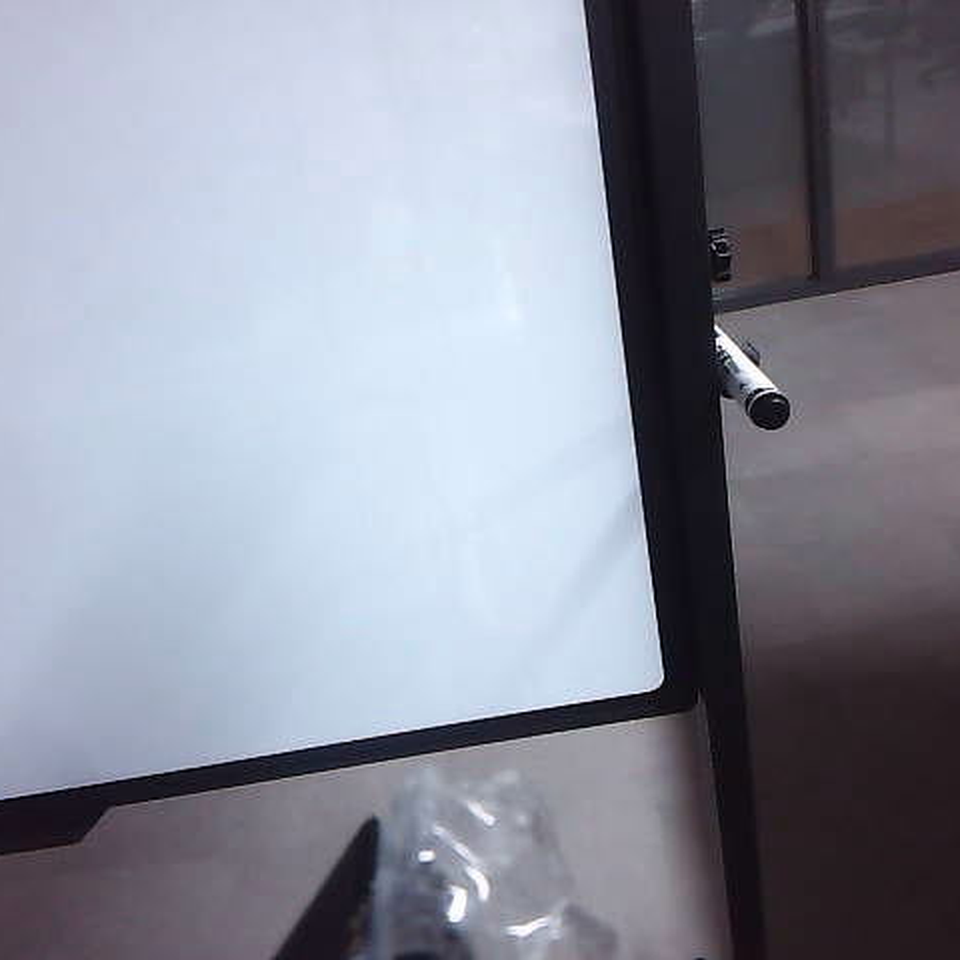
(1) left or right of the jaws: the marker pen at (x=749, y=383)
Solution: right
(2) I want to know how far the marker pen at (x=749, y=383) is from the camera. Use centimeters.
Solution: 39.7cm
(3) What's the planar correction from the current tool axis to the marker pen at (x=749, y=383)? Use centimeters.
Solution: 12.0cm right, 9.1cm down
